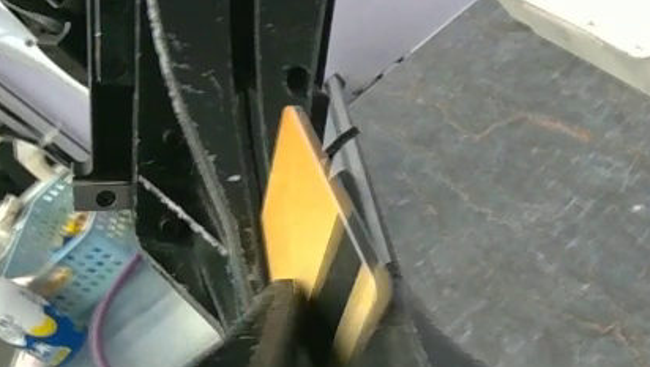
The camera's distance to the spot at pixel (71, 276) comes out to 31.7 inches.
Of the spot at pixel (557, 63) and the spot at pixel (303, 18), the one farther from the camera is the spot at pixel (557, 63).
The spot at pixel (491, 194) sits 19.6 inches from the camera.
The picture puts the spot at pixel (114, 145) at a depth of 8.5 inches.
